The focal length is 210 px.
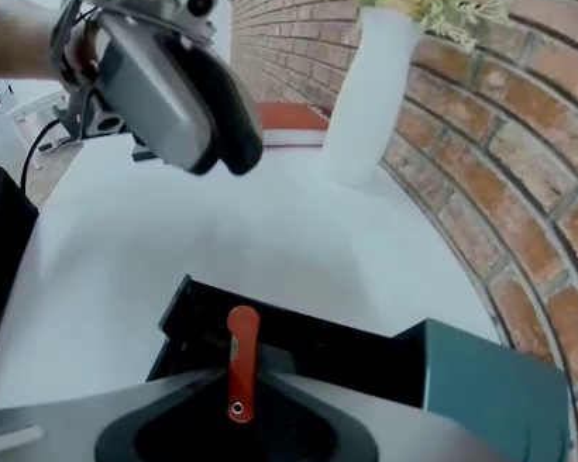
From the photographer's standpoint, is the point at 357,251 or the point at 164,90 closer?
the point at 164,90

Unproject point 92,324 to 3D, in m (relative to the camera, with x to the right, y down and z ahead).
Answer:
(-0.176, 0.080, 0.128)

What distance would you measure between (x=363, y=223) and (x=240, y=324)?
0.737ft

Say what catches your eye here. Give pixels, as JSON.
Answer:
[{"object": "red utility knife", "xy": [243, 355]}]

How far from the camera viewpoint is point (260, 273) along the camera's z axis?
0.20 metres

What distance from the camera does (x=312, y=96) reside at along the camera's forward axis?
63.3 cm

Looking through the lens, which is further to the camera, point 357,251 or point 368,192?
point 368,192

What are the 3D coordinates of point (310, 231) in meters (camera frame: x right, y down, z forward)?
(0.026, 0.001, 0.259)

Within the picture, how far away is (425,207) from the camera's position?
1.116ft

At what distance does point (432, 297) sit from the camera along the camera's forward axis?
0.23m

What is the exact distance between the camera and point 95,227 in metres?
0.20

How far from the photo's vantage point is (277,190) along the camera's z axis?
301mm

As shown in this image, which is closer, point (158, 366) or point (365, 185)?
point (158, 366)

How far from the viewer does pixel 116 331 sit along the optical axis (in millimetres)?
132

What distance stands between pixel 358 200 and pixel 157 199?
286 millimetres

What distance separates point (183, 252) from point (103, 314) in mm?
102

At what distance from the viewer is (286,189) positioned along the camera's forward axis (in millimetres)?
307

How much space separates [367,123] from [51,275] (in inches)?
17.25
